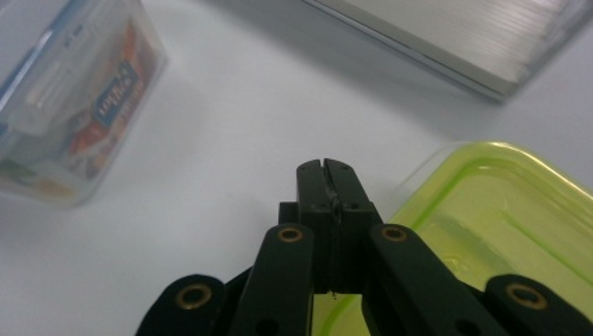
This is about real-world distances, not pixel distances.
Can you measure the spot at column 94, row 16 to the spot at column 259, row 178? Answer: 10.3cm
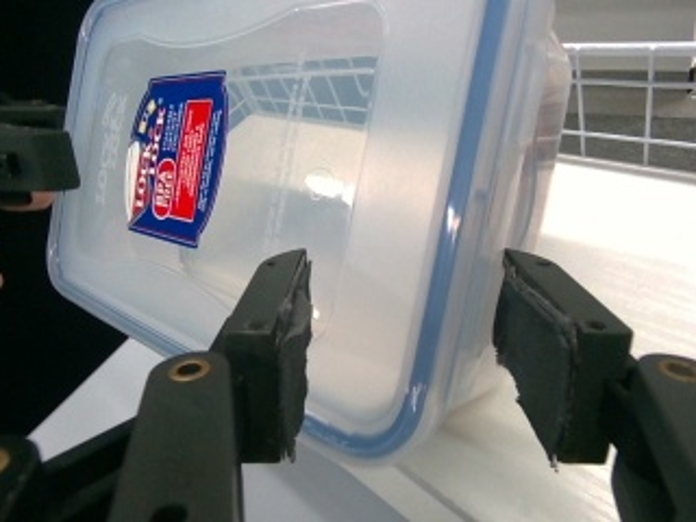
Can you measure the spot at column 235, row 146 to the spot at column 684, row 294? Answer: 16.0cm
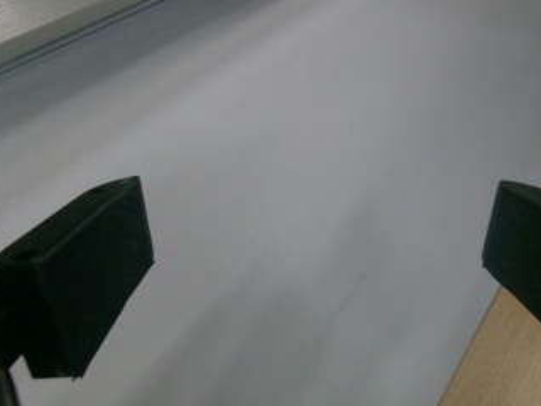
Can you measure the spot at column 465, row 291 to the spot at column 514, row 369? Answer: 3.1cm
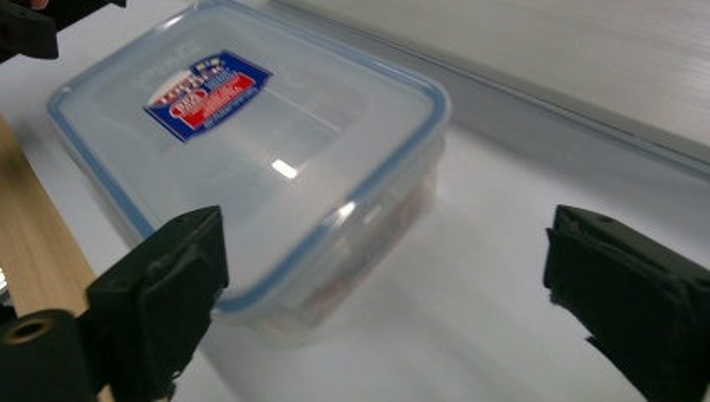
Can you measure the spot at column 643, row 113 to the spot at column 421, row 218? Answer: 12.5cm
